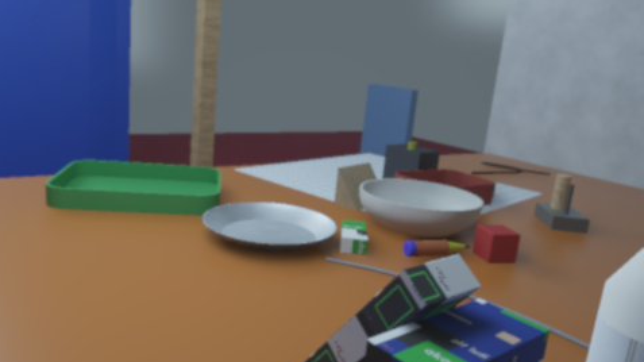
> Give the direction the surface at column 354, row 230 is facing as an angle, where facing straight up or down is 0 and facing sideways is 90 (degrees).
0 degrees
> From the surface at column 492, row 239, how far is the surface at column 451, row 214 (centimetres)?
6.1 cm
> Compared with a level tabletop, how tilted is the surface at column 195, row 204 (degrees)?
90 degrees
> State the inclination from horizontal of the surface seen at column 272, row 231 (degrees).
0 degrees
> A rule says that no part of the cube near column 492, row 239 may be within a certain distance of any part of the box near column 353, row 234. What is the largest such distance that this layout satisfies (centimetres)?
12.9 cm
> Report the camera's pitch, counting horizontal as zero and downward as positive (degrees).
13 degrees
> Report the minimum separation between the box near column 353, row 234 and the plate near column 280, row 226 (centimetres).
0.7 cm
